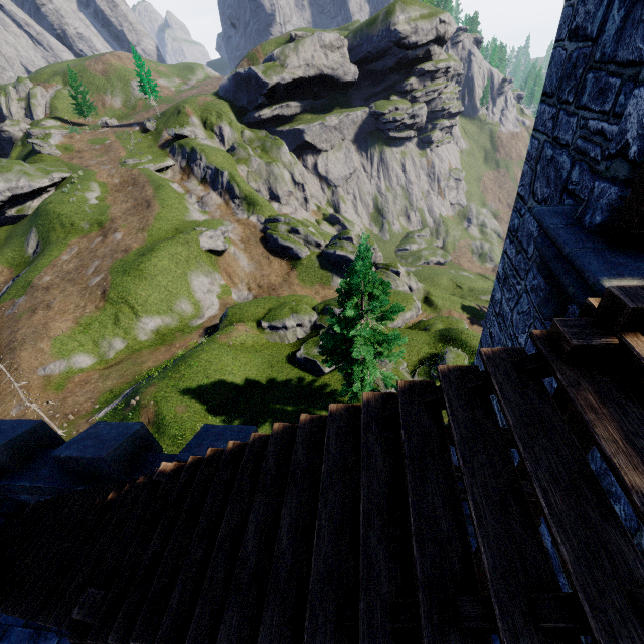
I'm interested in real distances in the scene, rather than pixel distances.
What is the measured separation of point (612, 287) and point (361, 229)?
65.5 meters

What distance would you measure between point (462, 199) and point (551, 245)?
87227 millimetres

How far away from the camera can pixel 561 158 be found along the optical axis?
13.8 feet

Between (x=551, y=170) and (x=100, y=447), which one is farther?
(x=100, y=447)

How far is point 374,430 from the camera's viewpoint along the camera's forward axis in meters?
2.81

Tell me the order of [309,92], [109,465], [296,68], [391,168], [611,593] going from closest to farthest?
[611,593] → [109,465] → [296,68] → [309,92] → [391,168]

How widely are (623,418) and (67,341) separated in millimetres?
37204

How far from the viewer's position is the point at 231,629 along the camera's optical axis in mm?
2301

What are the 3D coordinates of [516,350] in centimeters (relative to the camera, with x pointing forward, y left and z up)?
(258, -156, -23)

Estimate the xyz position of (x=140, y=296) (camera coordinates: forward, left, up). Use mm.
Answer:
(32969, 18596, 2627)

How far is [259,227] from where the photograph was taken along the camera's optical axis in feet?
150

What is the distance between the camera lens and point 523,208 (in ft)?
17.8

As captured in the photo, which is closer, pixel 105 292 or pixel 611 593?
pixel 611 593

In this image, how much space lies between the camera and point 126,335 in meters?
31.7

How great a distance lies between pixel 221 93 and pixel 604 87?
8047 centimetres

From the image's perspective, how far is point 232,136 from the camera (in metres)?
60.8

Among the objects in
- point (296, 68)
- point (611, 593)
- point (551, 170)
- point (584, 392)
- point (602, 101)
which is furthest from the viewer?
point (296, 68)

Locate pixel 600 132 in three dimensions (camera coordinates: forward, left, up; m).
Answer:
(3.42, -2.96, 2.01)

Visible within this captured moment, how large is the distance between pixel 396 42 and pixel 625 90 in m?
78.8

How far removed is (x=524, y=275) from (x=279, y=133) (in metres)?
73.0

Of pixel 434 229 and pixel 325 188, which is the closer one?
pixel 325 188

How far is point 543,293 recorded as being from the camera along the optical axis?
4594mm

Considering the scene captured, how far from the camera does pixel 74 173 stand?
4850cm
